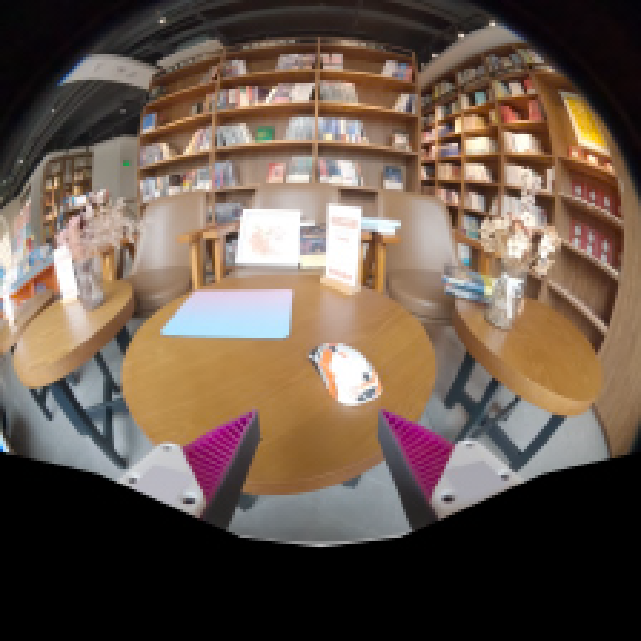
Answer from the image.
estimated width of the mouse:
0.066 m
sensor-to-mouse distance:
0.317 m
